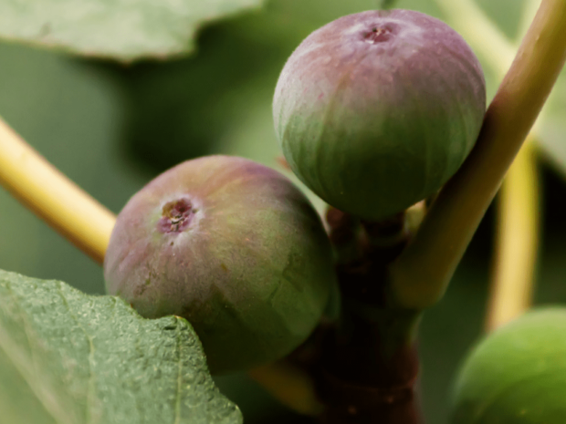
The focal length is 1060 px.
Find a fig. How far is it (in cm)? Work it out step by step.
Pixel: (225, 258)
Endpoints: (124, 207), (323, 309)
Span in the image = sqrt((323 - 124)^2 + (309 - 207)^2) = 224 px
Physical span ≈ 3.9 cm
Distance from the camera = focal length * physical span / span in the image = 1060 * 3.9 / 224 = 18.5 cm
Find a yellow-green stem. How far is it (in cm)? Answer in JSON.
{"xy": [8, 150], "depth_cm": 23.4}
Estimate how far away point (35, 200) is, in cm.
23.0
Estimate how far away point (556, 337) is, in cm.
21.8
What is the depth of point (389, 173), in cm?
17.4
